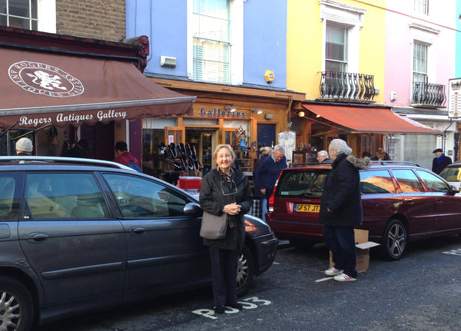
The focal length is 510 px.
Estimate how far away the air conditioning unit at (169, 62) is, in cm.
1203.1
